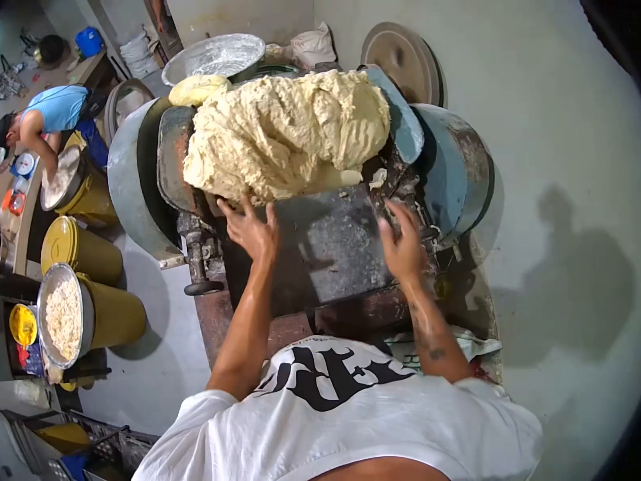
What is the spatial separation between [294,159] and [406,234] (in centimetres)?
28.2

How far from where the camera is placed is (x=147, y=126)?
0.509 metres

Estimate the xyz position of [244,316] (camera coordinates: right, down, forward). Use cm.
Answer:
(-13.6, 13.7, 41.6)

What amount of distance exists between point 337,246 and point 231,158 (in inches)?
28.34

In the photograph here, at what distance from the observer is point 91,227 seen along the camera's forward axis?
133.8cm

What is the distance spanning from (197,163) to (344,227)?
739mm

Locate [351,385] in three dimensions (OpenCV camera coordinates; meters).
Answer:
(0.040, 0.169, 0.251)

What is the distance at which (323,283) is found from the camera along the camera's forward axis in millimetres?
1050

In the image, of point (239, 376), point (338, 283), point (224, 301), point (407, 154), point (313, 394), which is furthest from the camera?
point (338, 283)

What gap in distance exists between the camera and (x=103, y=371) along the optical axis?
3.940ft

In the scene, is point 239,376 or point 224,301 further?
point 224,301

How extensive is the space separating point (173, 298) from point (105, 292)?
0.471 meters

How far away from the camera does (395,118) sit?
1.882 feet

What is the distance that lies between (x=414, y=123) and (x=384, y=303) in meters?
0.506

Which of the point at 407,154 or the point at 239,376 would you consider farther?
the point at 407,154

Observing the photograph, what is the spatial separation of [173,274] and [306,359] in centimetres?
139.8

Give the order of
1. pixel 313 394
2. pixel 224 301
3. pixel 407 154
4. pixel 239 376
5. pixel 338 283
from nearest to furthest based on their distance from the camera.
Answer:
1. pixel 313 394
2. pixel 239 376
3. pixel 407 154
4. pixel 224 301
5. pixel 338 283

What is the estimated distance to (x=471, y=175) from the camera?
1.693ft

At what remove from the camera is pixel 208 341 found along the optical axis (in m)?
0.602

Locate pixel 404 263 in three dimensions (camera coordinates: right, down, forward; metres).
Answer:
(0.147, 0.039, 0.413)

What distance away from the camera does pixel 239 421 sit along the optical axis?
0.176 metres

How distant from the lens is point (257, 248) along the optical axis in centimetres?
48.2
